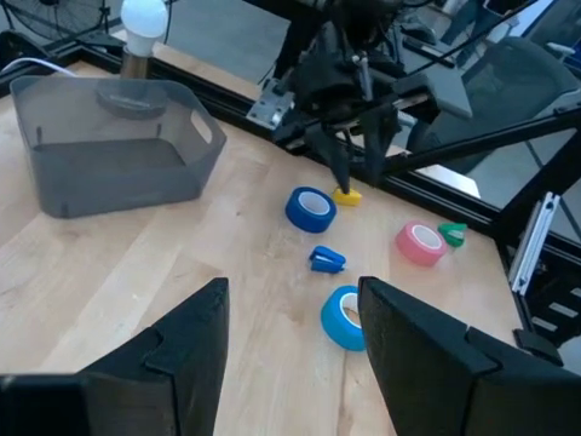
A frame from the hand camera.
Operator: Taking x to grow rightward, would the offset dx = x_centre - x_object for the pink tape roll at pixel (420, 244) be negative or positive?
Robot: negative
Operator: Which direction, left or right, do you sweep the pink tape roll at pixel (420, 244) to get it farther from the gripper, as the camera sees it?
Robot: right
